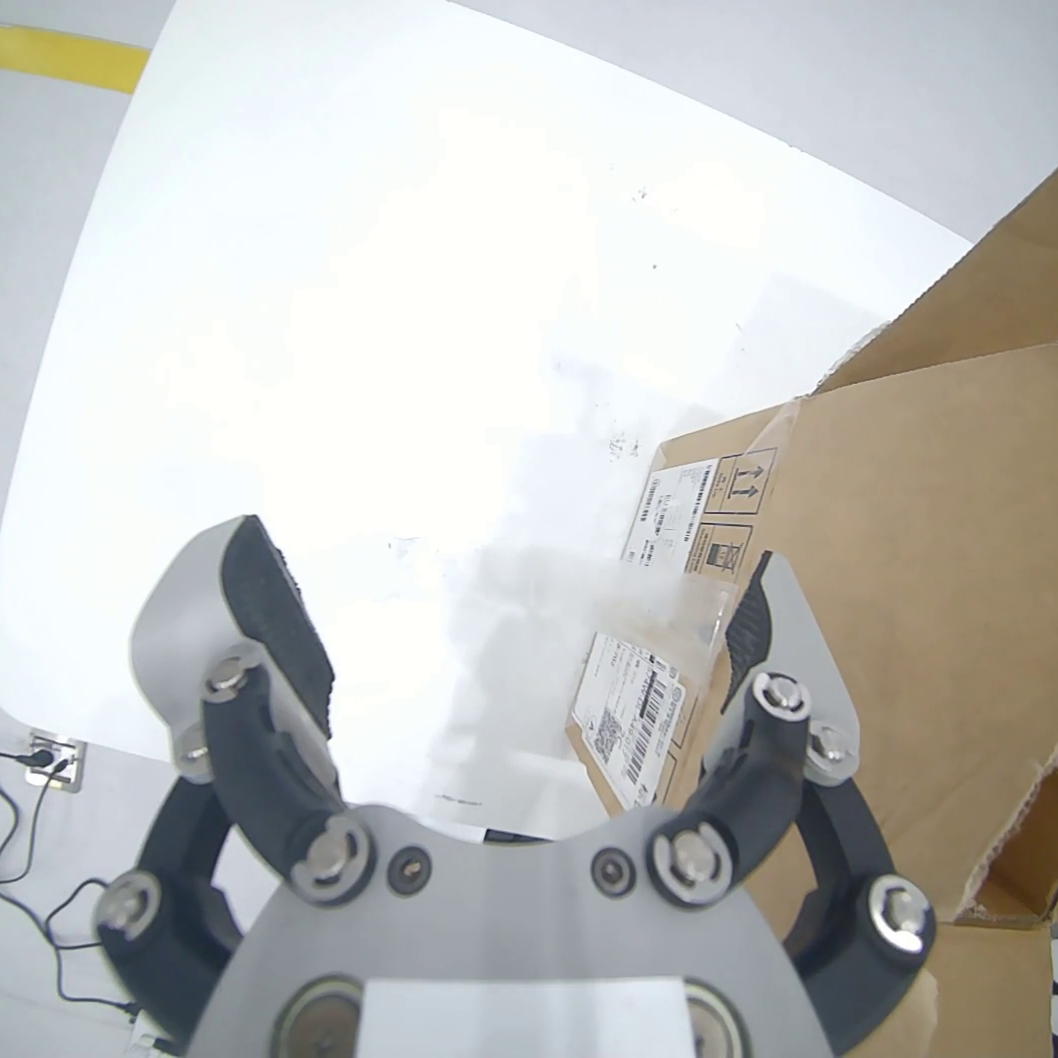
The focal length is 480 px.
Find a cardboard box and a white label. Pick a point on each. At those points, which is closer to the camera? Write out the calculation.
Cardboard box: pixel (967, 501), depth ≈ 12.4 cm
White label: pixel (628, 699), depth ≈ 28.3 cm
Depths: 12.4 < 28.3
Answer: cardboard box
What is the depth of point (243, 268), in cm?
31.8
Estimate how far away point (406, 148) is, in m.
0.327
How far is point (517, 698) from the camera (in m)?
0.366
